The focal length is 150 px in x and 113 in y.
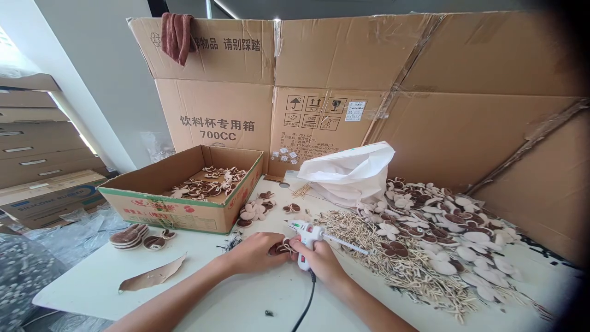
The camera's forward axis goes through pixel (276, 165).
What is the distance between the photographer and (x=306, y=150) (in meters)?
0.637

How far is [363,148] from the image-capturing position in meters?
0.423

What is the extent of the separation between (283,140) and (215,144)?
0.319 metres

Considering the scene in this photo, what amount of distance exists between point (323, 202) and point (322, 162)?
0.216 meters

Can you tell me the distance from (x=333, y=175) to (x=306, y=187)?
213mm

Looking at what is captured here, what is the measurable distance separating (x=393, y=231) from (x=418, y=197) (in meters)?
0.261

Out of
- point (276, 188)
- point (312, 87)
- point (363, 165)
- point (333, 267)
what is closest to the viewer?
point (333, 267)

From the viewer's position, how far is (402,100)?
0.472 metres

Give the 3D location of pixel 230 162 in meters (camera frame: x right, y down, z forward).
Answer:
(-0.229, -0.022, 0.726)

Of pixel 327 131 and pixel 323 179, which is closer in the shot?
pixel 323 179

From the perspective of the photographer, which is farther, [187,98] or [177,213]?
[187,98]

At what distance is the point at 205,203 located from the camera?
319 mm

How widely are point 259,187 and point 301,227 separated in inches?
12.97

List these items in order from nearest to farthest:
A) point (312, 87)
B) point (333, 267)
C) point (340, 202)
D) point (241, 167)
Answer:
point (333, 267)
point (312, 87)
point (340, 202)
point (241, 167)

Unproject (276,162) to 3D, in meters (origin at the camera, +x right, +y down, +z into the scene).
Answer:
(-0.001, -0.025, 0.705)

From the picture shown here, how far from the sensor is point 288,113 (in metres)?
0.567

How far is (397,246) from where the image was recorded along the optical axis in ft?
1.261

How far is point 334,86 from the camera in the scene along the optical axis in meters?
0.488

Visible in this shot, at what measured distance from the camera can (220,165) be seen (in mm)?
736

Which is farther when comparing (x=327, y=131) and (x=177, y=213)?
(x=327, y=131)

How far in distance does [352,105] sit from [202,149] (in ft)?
2.134

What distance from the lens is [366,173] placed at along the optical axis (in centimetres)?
39.0

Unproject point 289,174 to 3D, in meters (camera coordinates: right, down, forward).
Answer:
(0.068, 0.057, 0.771)
